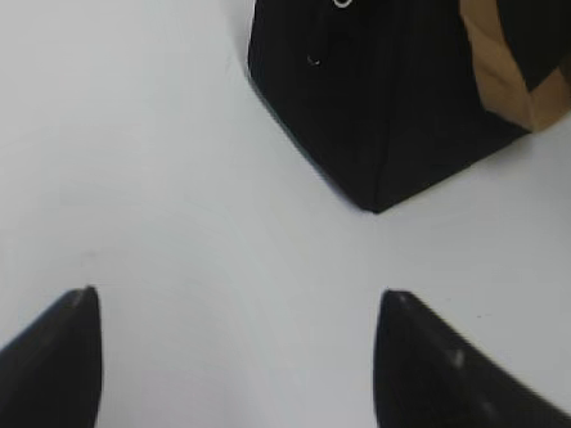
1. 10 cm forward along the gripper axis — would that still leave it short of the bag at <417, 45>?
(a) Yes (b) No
a
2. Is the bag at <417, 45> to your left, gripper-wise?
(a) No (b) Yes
a
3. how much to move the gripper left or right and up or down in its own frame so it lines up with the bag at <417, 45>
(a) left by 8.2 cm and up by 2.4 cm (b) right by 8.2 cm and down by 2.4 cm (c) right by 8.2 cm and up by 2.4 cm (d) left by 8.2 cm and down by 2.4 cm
c
